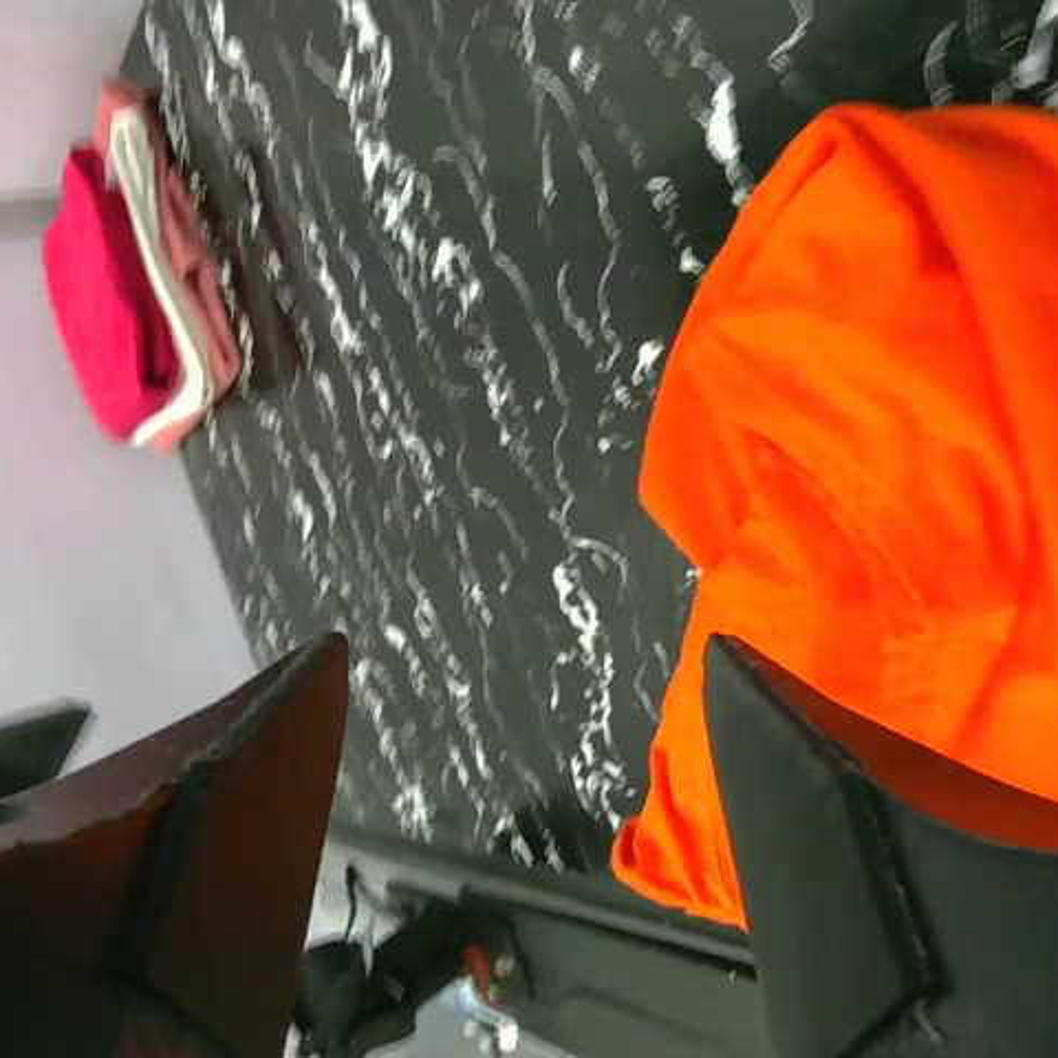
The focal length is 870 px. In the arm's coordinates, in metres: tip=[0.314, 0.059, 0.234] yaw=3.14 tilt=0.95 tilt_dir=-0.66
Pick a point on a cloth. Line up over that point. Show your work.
Cloth: pixel (937, 452)
Going straight down, the gripper lands at: (972, 459)
Error right in the image ≈ -0.011 m
Error up in the image ≈ 0.000 m
Image right, in the arm's axes = (cos(yaw), sin(yaw)) = (cos(3.14), sin(3.14)) = (-1.000, 0.002)
Image up, in the arm's axes = (-sin(yaw), cos(yaw)) = (-0.002, -1.000)
Move = error right × image right + error up × image up = -0.011 × (-1.000, 0.002) + 0.000 × (-0.002, -1.000) = (0.011, 0.000) m
Goal = tip + move = (0.314, 0.059) + (0.011, 0.000) = (0.325, 0.059) m
Distance to move = √(0.011² + 0.000²) = 0.011 m
Already lined up (within 0.02 m)? 0.011 < 0.02, so yes
